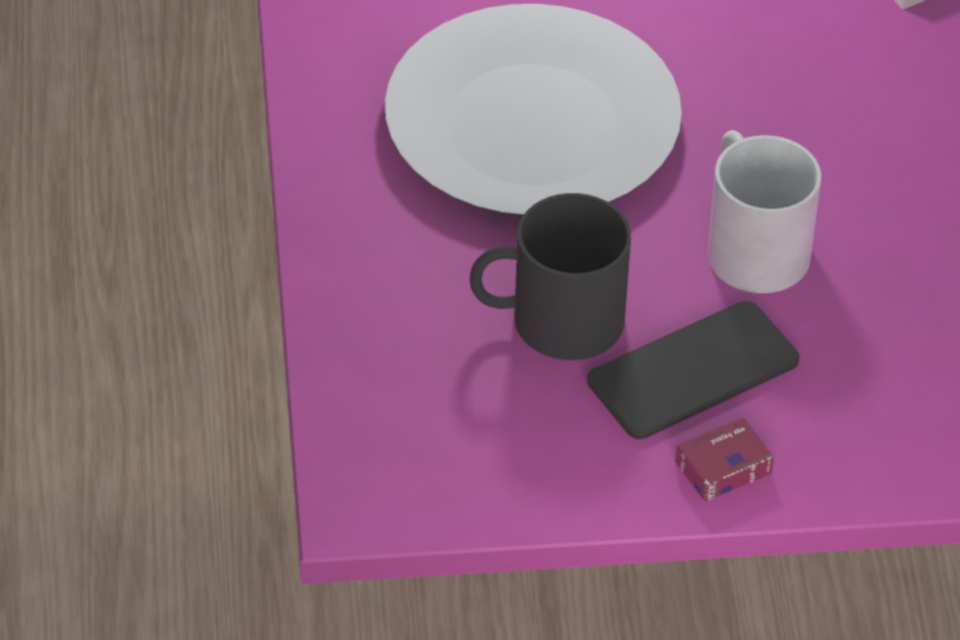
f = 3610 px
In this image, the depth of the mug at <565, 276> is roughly 2.77 metres.
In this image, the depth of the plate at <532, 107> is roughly 3.02 metres.
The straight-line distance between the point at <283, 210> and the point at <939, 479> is 0.58 metres.
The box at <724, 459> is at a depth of 2.75 metres.
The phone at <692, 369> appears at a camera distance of 2.83 metres.
